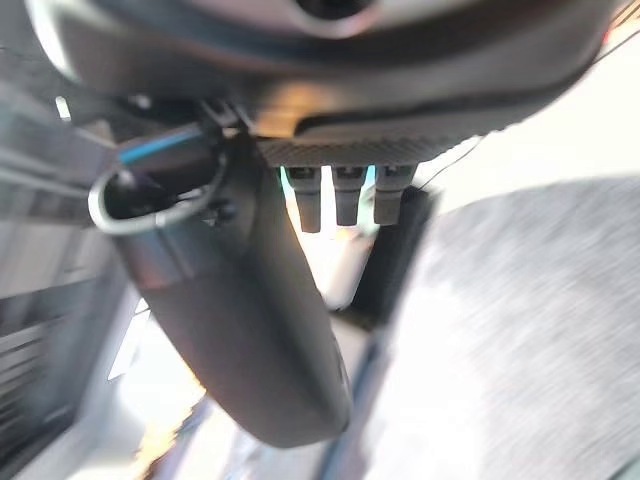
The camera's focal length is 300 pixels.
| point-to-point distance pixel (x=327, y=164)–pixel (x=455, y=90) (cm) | 4.0 |
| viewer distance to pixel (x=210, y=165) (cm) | 4.7 |
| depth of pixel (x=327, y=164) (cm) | 8.1 |
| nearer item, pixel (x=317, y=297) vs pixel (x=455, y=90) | pixel (x=455, y=90) |
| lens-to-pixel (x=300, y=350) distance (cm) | 6.5 |
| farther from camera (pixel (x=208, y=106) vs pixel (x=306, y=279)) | pixel (x=306, y=279) |
